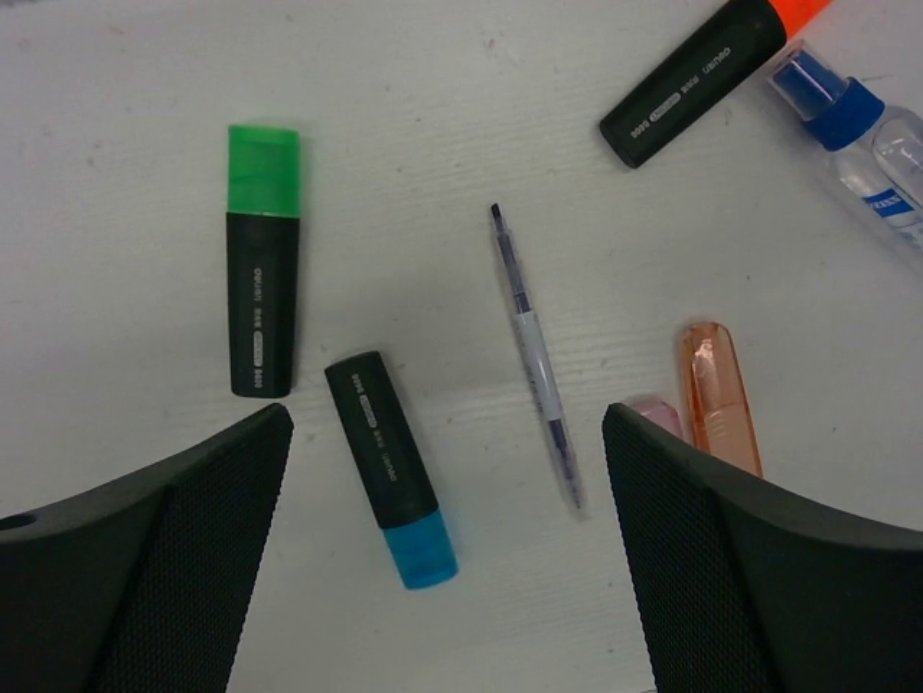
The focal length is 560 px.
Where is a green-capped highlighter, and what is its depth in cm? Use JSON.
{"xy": [263, 260], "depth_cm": 21.2}
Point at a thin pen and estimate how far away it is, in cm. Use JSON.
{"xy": [534, 354], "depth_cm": 24.1}
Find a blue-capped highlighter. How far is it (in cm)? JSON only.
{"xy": [387, 467], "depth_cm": 23.2}
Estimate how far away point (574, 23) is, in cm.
21.8
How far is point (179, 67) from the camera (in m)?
0.211
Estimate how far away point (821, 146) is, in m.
0.233
